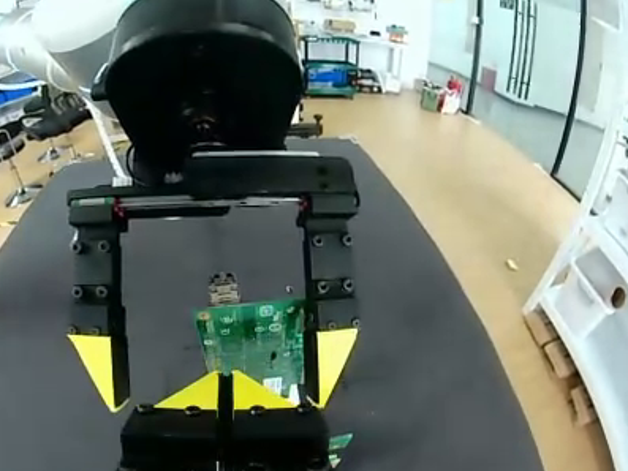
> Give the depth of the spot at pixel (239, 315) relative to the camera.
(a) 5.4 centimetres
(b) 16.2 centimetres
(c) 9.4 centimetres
(b)
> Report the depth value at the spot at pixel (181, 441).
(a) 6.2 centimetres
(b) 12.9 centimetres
(a)
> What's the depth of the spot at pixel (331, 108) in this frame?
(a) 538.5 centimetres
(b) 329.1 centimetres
(b)
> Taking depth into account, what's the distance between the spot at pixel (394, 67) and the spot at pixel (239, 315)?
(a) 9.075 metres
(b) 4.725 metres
(b)
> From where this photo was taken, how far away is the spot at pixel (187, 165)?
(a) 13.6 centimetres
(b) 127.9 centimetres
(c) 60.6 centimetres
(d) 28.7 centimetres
(a)
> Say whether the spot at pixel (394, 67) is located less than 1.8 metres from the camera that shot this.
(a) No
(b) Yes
(a)
